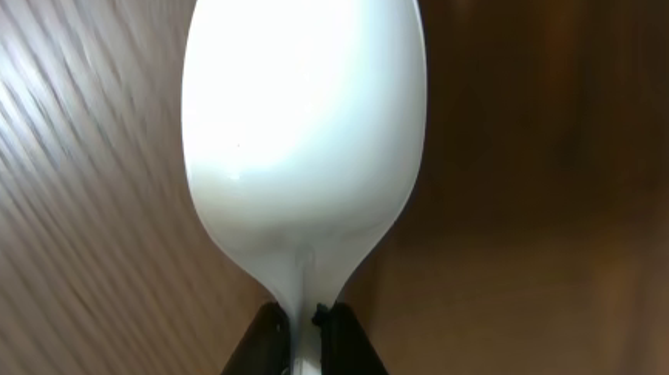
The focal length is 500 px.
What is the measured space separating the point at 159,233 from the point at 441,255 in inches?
2.50

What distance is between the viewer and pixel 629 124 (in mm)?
112

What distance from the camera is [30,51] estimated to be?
88mm

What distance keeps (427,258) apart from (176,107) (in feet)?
0.214

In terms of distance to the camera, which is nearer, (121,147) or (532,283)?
(121,147)

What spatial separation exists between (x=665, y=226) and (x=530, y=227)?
0.033 m

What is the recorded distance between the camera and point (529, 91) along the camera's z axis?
10.6cm

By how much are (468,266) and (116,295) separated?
0.267ft

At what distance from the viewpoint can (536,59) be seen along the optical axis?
4.05 inches

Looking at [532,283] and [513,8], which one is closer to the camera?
[513,8]

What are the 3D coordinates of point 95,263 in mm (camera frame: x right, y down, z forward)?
(-53, 17, 107)

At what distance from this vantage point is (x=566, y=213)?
119 millimetres

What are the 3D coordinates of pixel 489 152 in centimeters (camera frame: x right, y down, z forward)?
(3.3, -0.8, 11.0)

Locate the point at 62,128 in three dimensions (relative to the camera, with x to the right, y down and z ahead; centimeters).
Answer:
(-5.4, -1.2, 9.5)

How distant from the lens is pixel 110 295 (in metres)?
0.111

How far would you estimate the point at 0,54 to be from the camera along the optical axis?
3.44 inches

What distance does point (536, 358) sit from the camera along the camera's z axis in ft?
0.447

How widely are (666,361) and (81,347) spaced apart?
0.493 feet

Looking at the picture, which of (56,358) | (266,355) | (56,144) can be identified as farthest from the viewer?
(56,358)

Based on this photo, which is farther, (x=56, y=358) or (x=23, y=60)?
(x=56, y=358)

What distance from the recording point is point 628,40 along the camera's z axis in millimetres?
104

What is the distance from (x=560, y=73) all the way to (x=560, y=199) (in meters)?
0.029

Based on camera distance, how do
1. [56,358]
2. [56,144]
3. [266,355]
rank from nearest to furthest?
[266,355]
[56,144]
[56,358]
